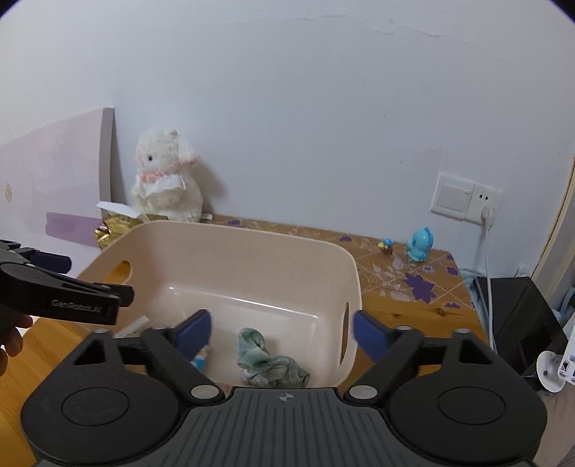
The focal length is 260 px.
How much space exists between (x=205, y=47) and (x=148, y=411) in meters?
0.628

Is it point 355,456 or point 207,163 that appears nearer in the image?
point 355,456

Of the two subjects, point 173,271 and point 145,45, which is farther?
point 145,45

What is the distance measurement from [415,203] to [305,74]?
1.142ft

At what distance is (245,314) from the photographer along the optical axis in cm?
37.6

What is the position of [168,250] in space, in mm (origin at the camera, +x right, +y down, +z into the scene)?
(-171, -3, 378)

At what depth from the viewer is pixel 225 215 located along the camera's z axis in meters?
0.644

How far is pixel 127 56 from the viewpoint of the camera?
459 millimetres

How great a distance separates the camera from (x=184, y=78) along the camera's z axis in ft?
1.579

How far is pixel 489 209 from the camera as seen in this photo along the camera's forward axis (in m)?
0.459

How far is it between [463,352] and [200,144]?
0.616m

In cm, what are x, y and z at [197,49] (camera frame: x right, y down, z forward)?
(-18.6, -43.9, 44.0)

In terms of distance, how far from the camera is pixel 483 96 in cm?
36.3

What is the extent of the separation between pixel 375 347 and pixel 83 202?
0.808 m

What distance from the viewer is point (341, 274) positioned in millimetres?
319

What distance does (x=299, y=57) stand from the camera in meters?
0.422

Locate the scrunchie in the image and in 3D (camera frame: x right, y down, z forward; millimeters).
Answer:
(270, 366), at (-13, 109, 242)

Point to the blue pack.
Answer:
[199,359]
